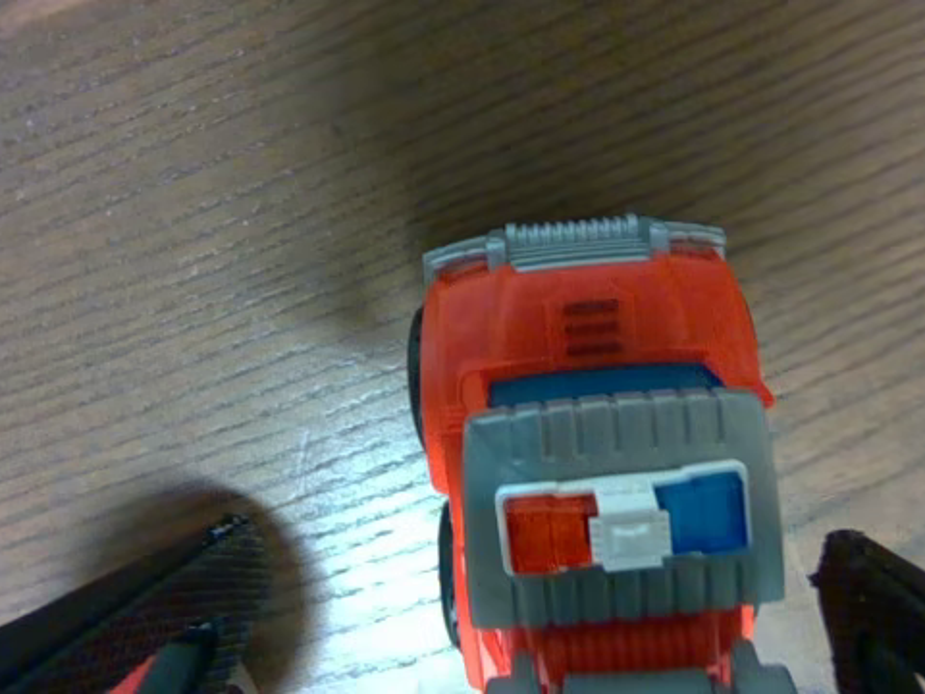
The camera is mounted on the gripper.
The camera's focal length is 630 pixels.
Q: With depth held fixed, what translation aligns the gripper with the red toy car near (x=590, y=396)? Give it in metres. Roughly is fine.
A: right: 0.01 metres, up: 0.03 metres
